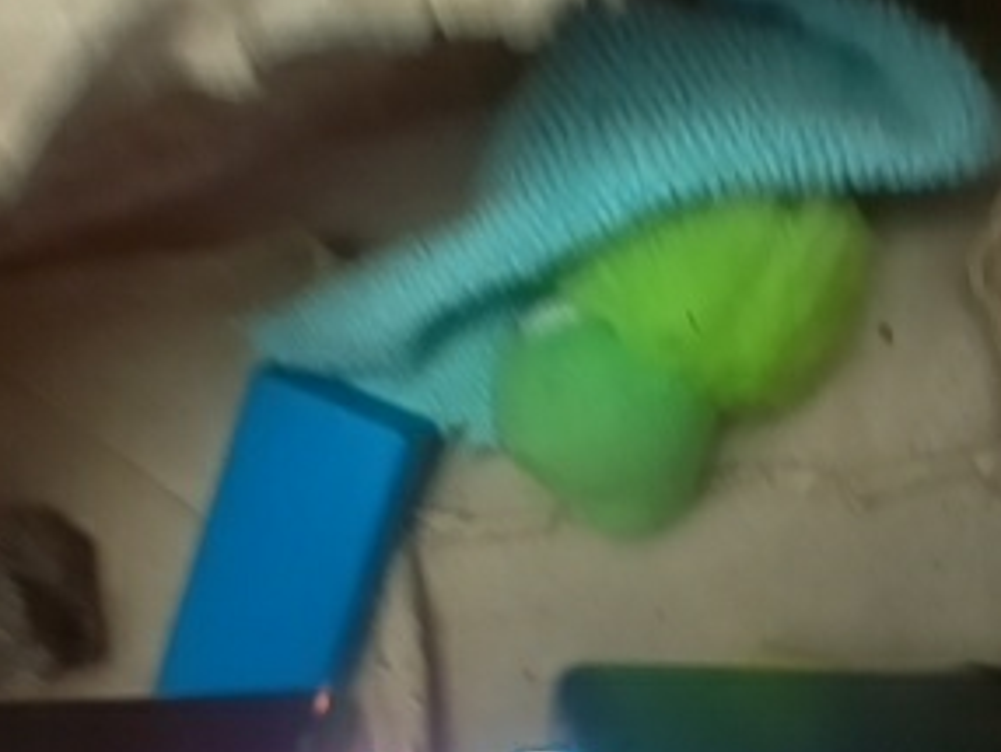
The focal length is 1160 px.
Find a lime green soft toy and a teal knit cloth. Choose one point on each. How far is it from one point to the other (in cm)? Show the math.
Lime green soft toy: at (712, 313), depth ~ 18.4 cm
Teal knit cloth: at (789, 85), depth ~ 16.4 cm
Gap across the image ~ 3.2 cm
Depth gap = 18.4 - 16.4 = 2.0 cm
Total distance = sqrt(gap across the image**2 + depth gap**2) = sqrt(3.2**2 + 2.0**2) = 3.8 cm
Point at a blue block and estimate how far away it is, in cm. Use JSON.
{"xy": [323, 480], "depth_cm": 23.1}
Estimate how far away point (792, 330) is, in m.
0.19
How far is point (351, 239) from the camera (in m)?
0.24
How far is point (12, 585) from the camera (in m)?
0.25
